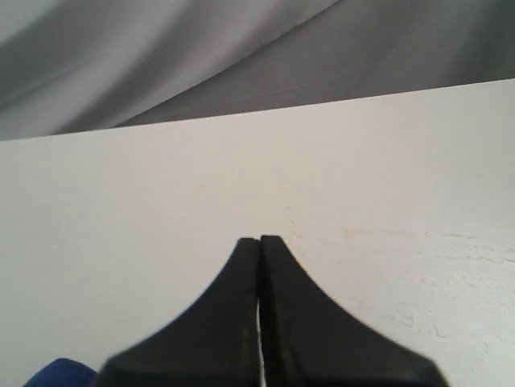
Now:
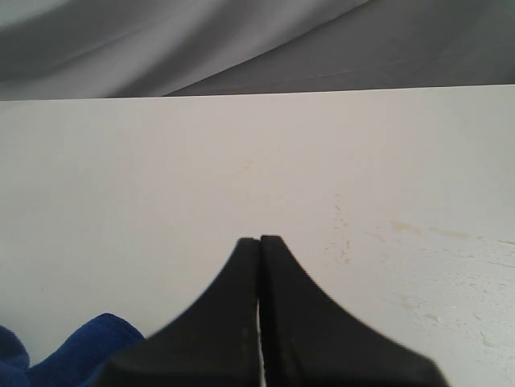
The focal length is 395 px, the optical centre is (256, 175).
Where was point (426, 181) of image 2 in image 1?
[373, 185]
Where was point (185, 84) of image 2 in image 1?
[134, 114]
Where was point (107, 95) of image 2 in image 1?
[53, 132]
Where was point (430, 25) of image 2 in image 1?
[365, 39]
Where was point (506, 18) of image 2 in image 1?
[433, 27]
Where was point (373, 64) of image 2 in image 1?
[318, 79]
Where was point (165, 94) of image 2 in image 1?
[114, 126]
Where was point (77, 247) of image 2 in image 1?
[27, 293]
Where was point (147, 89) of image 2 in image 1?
[96, 122]
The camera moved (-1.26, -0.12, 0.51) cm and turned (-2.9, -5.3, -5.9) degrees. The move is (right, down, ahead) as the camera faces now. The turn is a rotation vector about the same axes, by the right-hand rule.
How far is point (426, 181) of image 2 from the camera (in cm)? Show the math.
Same point in image 1: (373, 185)
Lens distortion: small
Without the rotation = (373, 185) rotated by (2.9, 5.3, 5.9) degrees = (413, 179)
Shift in x = 413 - 426 = -13 px
Pixels from centre = 413 - 256 = 157 px
Depth = (focal length * move right - pixels from centre * move ahead) / shift = (395 * (-1.26) - 157 * 0.51) / (-13) = (-497.7 - 80.07) / (-13) = -577.77 / (-13) = 44.4 cm
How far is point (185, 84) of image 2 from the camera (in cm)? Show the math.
Same point in image 1: (134, 114)
Lens distortion: small
Without the rotation = (134, 114) rotated by (2.9, 5.3, 5.9) degrees = (180, 85)
Shift in x = 180 - 185 = -5 px, too small to triangulate
Depth ≈ 118.6 cm
